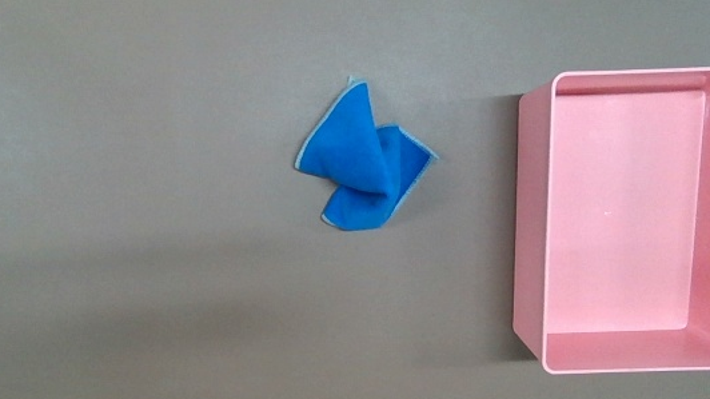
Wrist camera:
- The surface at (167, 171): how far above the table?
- 0.0 cm
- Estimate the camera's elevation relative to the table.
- 64.0 cm
